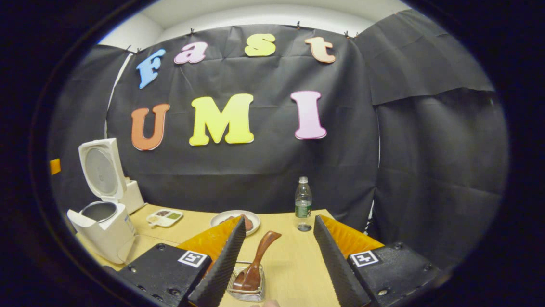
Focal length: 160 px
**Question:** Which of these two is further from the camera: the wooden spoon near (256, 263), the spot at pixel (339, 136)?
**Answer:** The spot at pixel (339, 136), I'd say.

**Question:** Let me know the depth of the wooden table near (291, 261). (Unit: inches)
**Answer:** It's 12.6 inches away.

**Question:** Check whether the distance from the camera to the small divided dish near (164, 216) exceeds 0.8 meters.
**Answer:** No

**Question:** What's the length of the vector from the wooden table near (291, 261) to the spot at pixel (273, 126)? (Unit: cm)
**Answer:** About 64.7 centimeters.

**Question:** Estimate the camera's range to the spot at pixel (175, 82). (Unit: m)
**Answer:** The depth is 0.689 meters.

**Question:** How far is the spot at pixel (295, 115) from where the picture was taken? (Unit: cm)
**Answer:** 75.4 centimeters or so.

